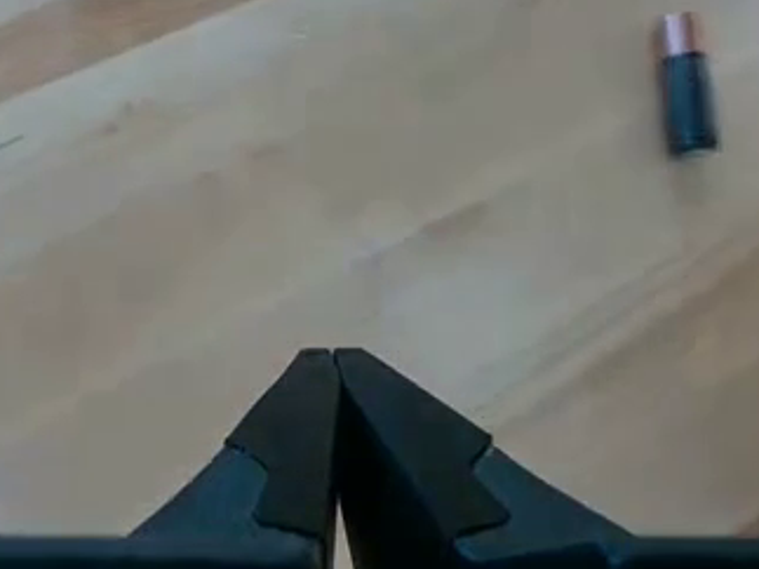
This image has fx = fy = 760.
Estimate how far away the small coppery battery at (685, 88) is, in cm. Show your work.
Real span ≈ 5.1 cm
Edge pixels: (676, 16), (695, 156)
Apparent span = √((695 - 676)² + (156 - 16)²) = 141 px
Depth = focal length · real span / apparent span = 760 · 5.1 / 141 = 27.5 cm
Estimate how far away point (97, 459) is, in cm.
21.2
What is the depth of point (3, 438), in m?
0.208
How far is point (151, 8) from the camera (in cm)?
23.2
